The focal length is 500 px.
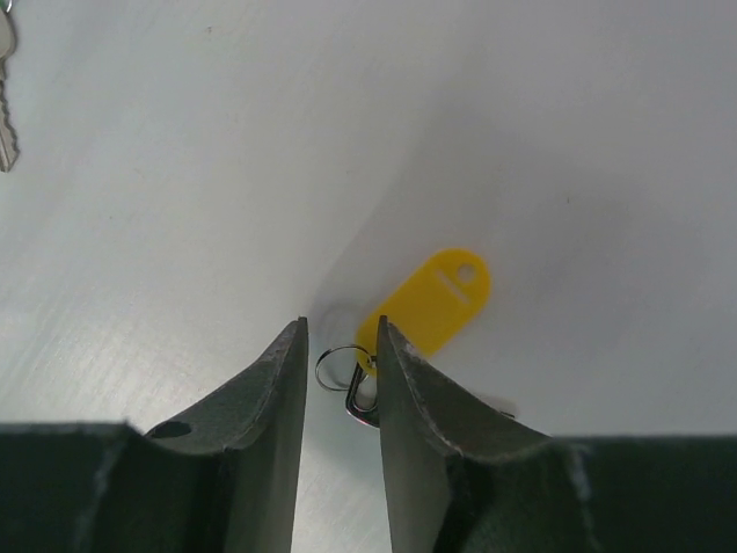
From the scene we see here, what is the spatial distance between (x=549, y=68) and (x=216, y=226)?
114 mm

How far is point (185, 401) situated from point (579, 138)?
14.9 cm

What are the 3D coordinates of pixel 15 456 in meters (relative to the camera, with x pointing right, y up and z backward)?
(-0.023, -0.012, -0.031)

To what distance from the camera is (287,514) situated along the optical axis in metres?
0.099

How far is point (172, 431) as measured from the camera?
7.1 centimetres

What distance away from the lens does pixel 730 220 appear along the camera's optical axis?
0.524 feet

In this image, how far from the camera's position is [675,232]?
0.159 meters

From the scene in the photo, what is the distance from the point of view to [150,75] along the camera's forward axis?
0.499ft

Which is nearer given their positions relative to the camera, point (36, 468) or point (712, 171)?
point (36, 468)

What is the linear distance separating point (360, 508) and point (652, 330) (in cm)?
10.9

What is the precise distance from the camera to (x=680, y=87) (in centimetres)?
15.7

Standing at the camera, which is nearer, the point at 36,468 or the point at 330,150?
the point at 36,468

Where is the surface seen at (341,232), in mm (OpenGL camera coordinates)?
(-9, 14, -156)

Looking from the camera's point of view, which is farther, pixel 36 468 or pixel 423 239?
pixel 423 239

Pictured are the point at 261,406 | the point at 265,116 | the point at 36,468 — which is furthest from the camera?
the point at 265,116

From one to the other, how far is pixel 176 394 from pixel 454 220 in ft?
0.342

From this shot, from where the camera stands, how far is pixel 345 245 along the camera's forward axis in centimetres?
15.6

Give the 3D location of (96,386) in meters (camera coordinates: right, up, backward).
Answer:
(-0.088, -0.036, -0.157)

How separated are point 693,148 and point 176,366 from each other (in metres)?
0.176

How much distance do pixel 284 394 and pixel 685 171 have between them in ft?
0.469

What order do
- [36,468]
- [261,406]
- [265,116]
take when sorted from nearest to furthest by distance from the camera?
[36,468], [261,406], [265,116]

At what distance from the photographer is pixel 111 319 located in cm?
15.6

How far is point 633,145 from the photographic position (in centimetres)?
15.8
